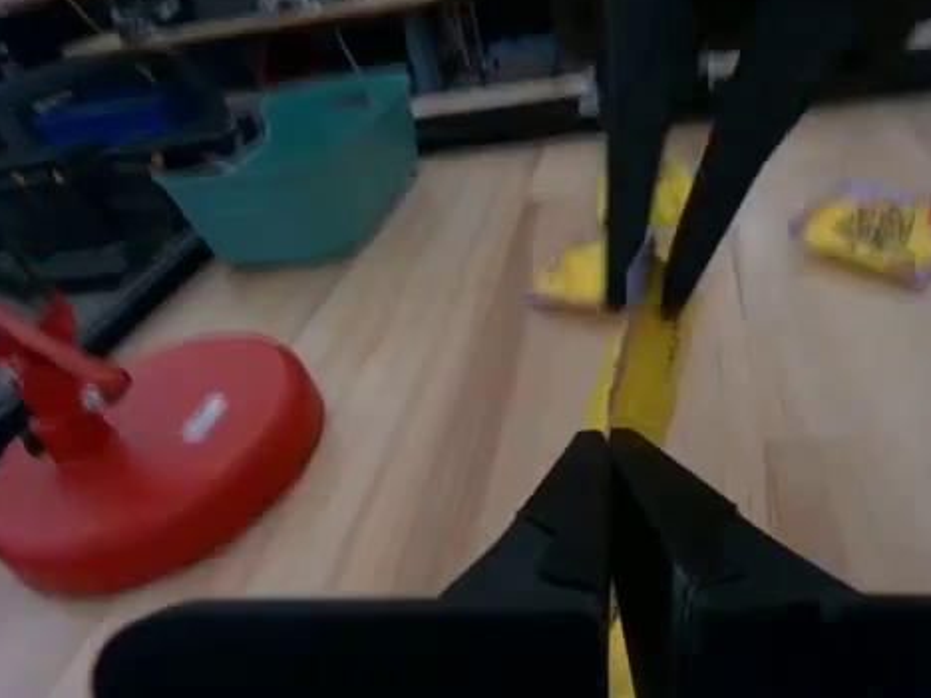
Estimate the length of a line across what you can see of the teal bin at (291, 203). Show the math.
True size ~ 19.0 cm
Edge pixels: (170, 192), (416, 156)
Size in pixels = sqrt((416 - 170)**2 + (192 - 156)**2) = 249 px
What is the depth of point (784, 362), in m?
0.292
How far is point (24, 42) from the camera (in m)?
2.957
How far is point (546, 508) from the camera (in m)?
0.076
